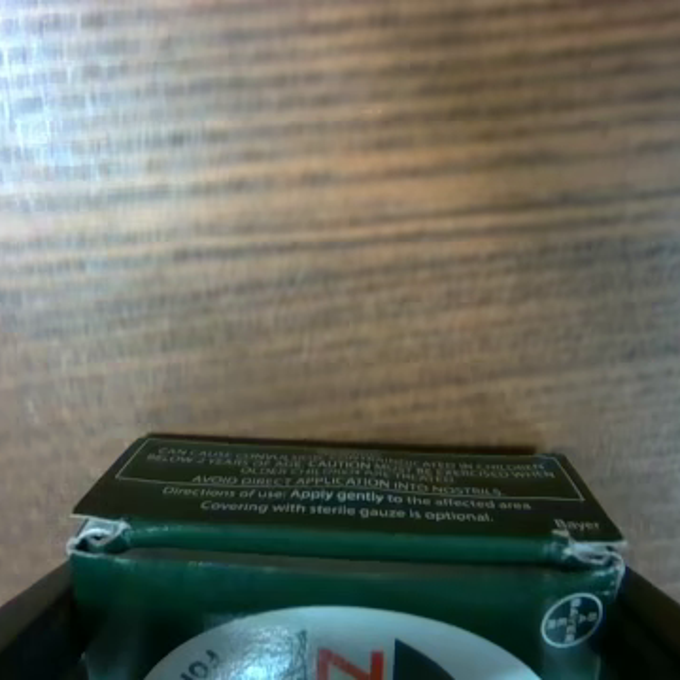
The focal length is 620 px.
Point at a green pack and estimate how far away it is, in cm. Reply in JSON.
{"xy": [288, 560], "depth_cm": 6.8}
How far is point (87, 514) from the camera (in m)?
0.070
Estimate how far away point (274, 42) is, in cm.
7.5
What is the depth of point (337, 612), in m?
0.067
